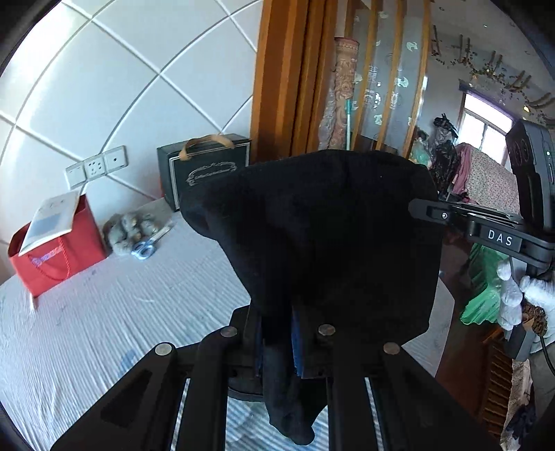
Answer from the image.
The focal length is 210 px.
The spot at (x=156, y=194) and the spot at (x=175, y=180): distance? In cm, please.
35.9 cm
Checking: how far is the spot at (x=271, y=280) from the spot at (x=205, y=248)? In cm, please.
41.0 cm
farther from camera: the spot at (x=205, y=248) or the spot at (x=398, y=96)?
the spot at (x=398, y=96)
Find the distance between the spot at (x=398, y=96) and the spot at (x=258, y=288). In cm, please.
170.9 cm
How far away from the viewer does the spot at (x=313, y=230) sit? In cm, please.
11.4 cm
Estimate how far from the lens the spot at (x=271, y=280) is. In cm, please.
9.5 cm
